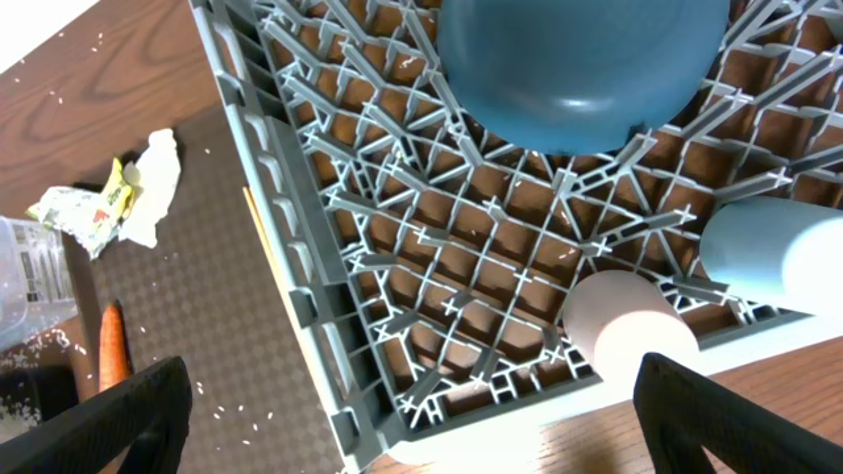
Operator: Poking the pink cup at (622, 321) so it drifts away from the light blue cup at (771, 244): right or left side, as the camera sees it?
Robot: Right.
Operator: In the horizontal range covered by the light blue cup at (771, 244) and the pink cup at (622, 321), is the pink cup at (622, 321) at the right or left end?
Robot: Left.
